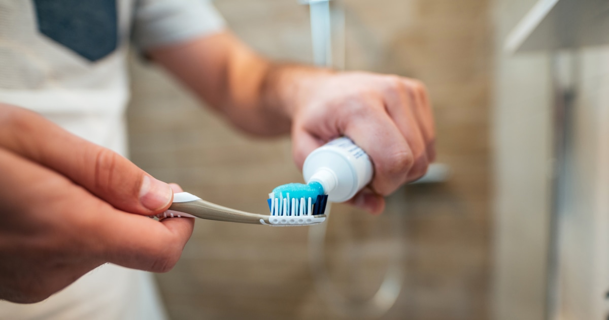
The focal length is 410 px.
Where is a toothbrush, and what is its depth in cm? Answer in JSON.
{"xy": [231, 215], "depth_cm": 19.6}
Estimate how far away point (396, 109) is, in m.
0.257
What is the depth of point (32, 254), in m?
0.152
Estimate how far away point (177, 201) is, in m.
0.188
